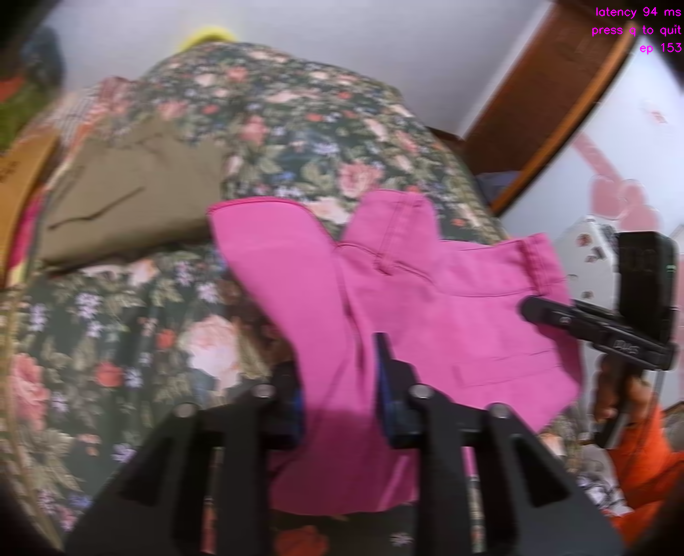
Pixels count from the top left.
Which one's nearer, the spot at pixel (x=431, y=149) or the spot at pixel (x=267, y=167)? The spot at pixel (x=267, y=167)
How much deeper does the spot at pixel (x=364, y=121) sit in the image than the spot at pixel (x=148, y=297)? Roughly 18.4 cm
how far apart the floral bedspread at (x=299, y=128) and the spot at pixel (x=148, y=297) Roughly 26.4 cm
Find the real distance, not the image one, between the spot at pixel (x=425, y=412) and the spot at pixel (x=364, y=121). Roughly 39.5 cm
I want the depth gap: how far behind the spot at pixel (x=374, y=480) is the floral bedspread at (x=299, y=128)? Roughly 21.5 cm
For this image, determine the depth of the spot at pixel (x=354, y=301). Roughly 11.9 cm
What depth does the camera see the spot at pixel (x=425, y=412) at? Roughly 6.8 cm
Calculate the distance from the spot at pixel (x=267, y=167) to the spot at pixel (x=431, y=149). Roughly 31.5 cm
